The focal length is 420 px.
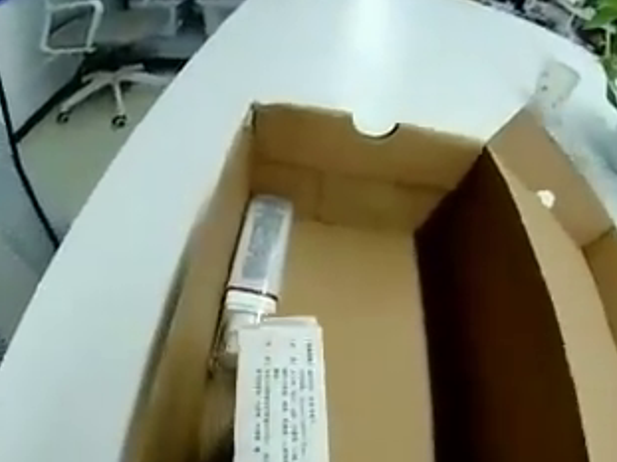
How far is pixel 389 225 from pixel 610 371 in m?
0.188

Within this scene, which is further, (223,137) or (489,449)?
(223,137)

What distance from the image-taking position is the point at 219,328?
213 mm

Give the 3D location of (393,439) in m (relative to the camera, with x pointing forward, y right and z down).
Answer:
(0.197, 0.046, 0.107)

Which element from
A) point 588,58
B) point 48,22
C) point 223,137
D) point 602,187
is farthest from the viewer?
point 48,22

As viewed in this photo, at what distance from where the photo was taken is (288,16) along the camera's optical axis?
71.1 cm

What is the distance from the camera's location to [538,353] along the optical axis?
162 mm

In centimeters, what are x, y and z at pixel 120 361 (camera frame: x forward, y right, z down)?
(20.9, -10.5, 7.1)

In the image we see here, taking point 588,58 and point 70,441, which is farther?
point 588,58

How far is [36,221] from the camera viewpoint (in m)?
0.266

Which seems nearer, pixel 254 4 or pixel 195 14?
pixel 254 4

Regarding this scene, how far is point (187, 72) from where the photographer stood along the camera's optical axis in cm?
48.3

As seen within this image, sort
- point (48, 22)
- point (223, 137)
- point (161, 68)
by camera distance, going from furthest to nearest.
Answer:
point (161, 68) → point (48, 22) → point (223, 137)

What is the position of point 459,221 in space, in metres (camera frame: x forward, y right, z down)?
(0.269, 0.101, -0.008)

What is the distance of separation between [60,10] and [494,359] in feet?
7.000

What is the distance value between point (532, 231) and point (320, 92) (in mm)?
331

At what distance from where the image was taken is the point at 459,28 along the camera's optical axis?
882 mm

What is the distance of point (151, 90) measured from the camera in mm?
2047

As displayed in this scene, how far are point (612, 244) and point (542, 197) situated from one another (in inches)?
3.28

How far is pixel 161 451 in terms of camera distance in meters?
0.127

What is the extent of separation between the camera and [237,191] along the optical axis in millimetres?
236

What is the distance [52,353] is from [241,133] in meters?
0.168

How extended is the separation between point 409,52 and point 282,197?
494 mm
